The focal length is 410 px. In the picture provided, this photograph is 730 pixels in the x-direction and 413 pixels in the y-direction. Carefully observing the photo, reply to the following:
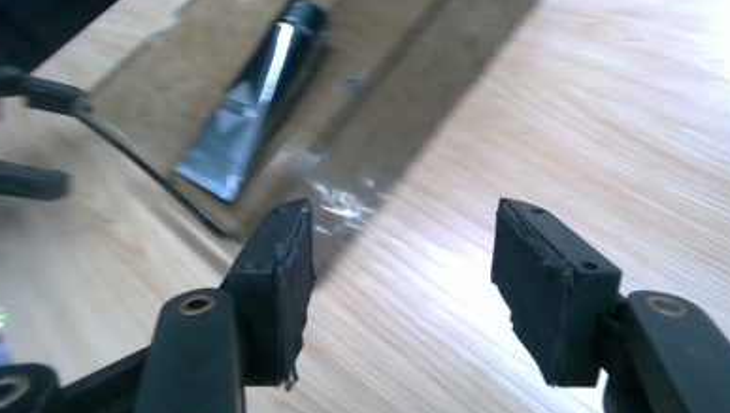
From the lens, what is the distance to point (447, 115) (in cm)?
25.1

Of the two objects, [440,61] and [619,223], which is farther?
[440,61]

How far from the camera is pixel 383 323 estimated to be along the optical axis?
0.203 m

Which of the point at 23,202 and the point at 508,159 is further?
the point at 23,202

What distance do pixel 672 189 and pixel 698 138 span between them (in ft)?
0.108

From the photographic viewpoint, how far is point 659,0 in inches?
9.68

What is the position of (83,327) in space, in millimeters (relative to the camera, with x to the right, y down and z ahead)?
(-174, 75, 254)

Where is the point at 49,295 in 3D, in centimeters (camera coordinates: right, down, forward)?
(-21.0, 5.9, 27.4)

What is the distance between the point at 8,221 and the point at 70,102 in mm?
112

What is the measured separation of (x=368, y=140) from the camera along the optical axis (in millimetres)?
259

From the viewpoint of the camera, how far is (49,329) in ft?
0.855

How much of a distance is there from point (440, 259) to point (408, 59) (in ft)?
0.481

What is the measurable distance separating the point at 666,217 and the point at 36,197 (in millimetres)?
357

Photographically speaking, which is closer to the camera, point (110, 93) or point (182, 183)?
point (110, 93)

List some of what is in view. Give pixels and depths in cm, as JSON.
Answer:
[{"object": "bin", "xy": [414, 85], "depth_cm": 26.9}, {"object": "tube", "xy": [253, 99], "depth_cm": 26.7}]

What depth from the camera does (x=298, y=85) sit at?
28.3 centimetres

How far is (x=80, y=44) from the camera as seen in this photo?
0.421 m

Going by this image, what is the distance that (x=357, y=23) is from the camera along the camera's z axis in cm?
31.4
